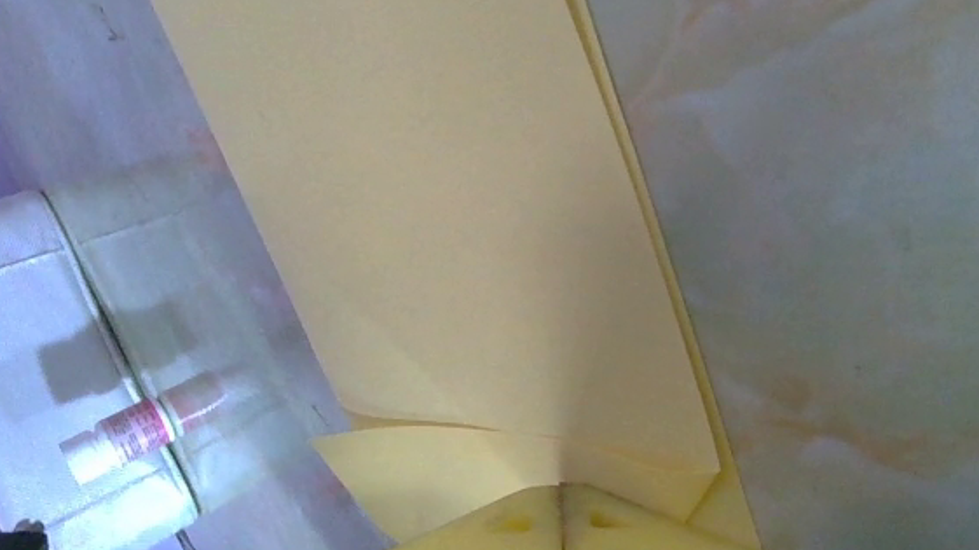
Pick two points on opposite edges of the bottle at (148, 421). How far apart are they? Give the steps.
Real span ≈ 2.9 cm
Edges: (138, 402), (162, 447)
Apparent span = √((162 − 138)² + (447 − 402)²) = 51 px
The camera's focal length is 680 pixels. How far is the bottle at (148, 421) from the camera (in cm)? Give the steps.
Distance = focal length × real span / apparent span = 680 × 2.9 / 51 = 38.7 cm
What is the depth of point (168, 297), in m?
0.255
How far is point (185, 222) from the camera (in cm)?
19.4
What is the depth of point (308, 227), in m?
0.125
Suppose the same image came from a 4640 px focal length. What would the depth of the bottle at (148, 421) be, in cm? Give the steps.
Distance = focal length × real span / apparent span = 4640 × 2.9 / 51 = 263.8 cm
